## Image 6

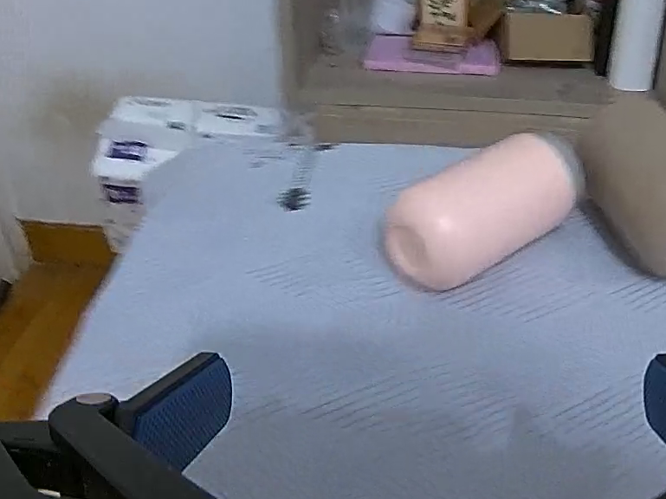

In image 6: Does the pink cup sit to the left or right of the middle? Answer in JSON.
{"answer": "right"}
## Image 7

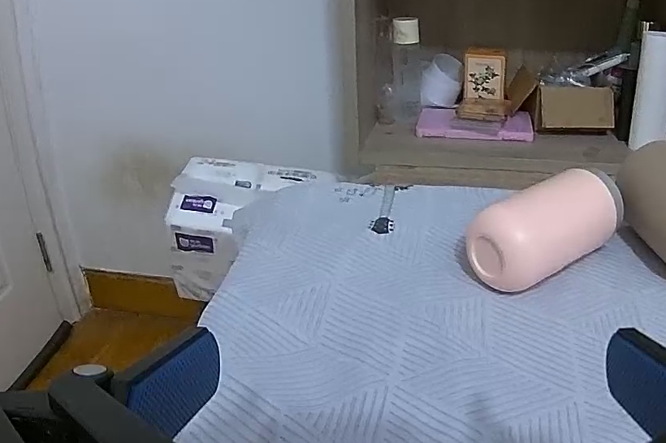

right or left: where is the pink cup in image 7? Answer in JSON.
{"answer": "right"}
